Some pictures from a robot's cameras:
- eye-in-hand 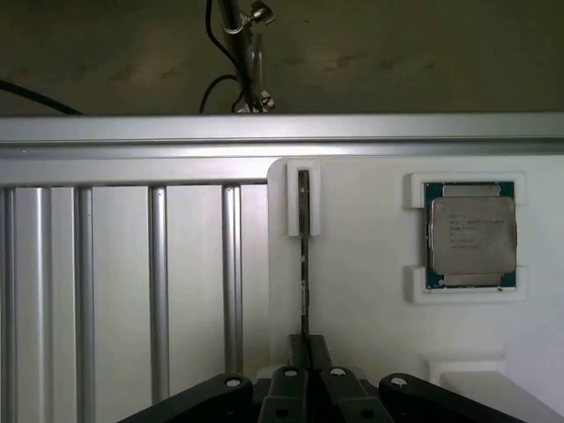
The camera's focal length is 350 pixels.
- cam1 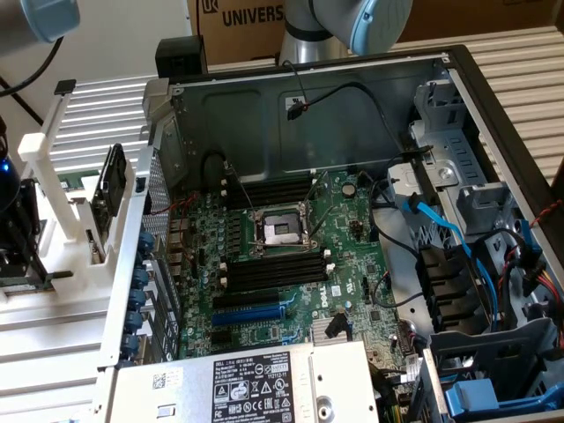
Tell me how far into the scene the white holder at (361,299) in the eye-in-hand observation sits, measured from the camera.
0.178 m
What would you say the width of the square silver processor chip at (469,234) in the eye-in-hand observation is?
0.042 m
